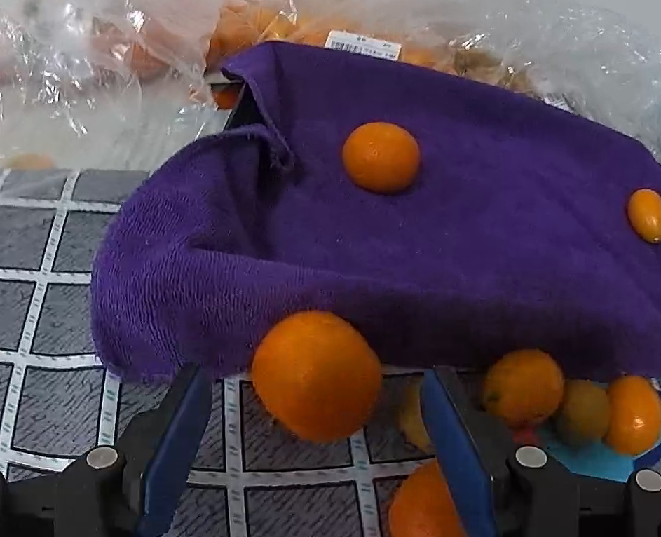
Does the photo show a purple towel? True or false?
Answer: True.
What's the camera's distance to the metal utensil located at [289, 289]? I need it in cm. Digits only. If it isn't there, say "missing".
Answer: missing
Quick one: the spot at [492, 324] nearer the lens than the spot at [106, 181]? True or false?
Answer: True.
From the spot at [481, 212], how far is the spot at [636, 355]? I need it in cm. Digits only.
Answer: 12
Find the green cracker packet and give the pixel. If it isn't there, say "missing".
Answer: missing
